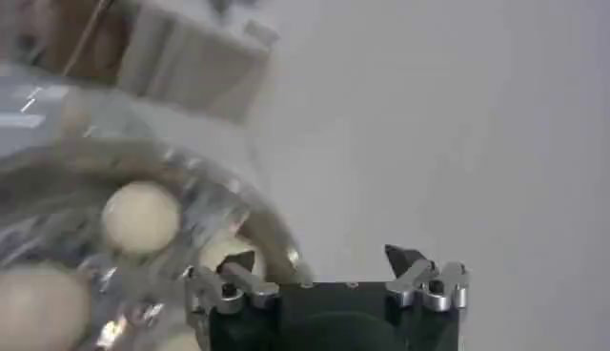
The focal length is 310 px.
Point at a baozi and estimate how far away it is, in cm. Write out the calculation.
Pixel: (141, 216)
Endpoints: (114, 245), (167, 192)
Size in the image = sqrt((167 - 114)^2 + (245 - 192)^2) = 75 px
Physical size ≈ 6.9 cm
Distance from the camera = focal length * physical size / size in the image = 310 * 6.9 / 75 = 28.5 cm
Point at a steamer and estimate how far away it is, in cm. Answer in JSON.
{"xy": [57, 162], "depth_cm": 26.5}
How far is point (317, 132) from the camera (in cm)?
66.6
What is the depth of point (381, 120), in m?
0.550
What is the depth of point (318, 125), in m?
0.667
